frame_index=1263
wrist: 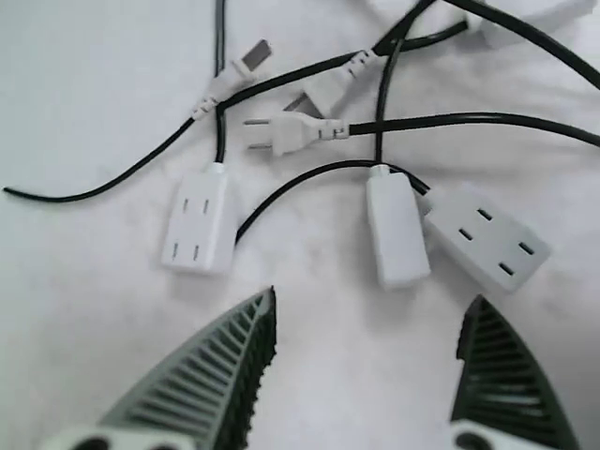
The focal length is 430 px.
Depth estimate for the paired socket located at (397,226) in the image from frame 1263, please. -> 176 mm
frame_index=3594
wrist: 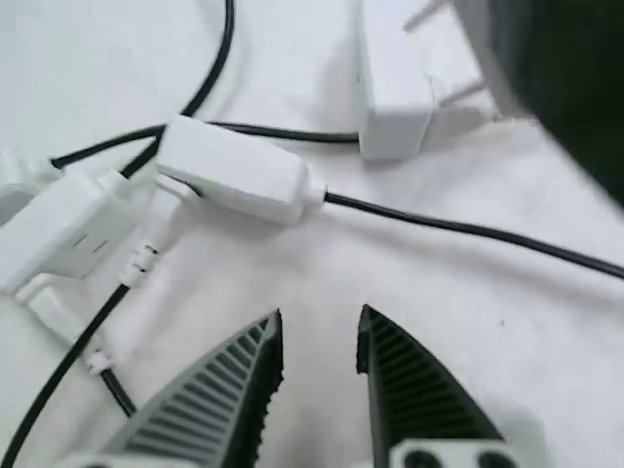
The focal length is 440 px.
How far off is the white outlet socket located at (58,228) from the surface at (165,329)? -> 47 mm
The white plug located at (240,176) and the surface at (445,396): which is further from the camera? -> the white plug located at (240,176)
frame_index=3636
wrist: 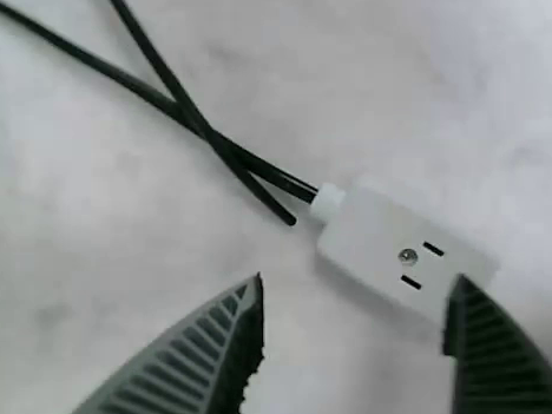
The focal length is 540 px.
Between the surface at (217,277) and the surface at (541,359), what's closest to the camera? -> the surface at (541,359)
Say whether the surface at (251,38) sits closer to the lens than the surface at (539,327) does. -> yes
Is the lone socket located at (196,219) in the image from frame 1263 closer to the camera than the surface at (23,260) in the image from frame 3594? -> no
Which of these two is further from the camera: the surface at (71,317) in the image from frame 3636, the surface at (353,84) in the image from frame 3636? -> the surface at (71,317) in the image from frame 3636
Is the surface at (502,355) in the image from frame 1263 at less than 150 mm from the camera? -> yes
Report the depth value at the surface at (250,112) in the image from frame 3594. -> 146 mm
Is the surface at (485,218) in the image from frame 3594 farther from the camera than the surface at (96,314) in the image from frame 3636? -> no
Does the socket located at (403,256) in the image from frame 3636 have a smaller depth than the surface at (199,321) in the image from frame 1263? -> yes
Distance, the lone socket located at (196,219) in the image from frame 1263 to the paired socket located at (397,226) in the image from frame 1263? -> 87 mm
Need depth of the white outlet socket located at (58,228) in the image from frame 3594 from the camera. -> 141 mm
